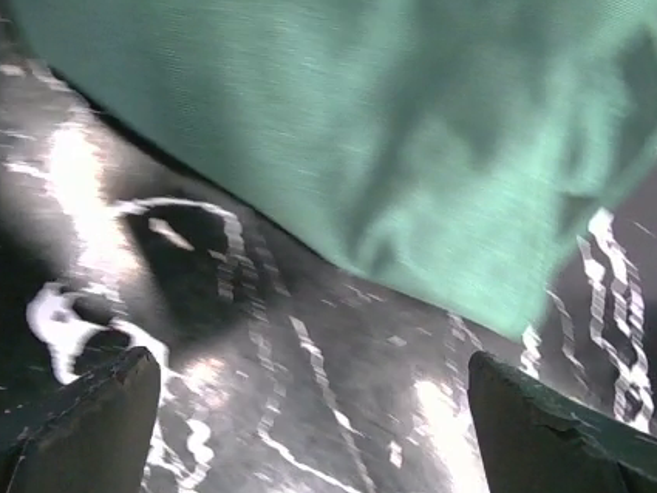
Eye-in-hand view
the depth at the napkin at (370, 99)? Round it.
19 cm
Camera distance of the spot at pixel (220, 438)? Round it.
18 cm
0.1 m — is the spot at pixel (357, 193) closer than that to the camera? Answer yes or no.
No
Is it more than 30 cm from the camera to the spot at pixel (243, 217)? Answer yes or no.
No
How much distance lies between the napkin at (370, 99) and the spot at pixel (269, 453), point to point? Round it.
11 cm
